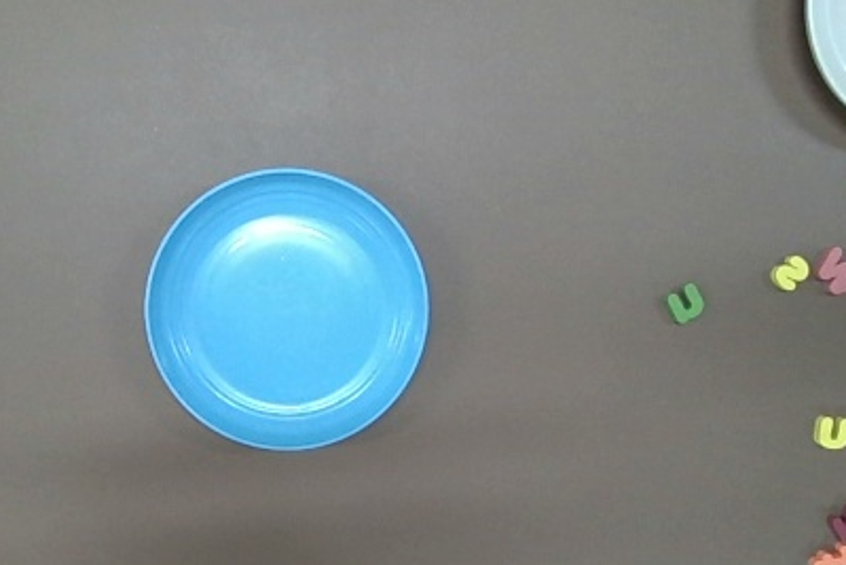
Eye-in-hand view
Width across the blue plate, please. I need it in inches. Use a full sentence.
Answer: Width-wise, the blue plate comes in at 7.7 inches.
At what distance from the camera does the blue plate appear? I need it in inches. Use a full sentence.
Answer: As far as I can tell, the blue plate is 23.2 inches from the camera.
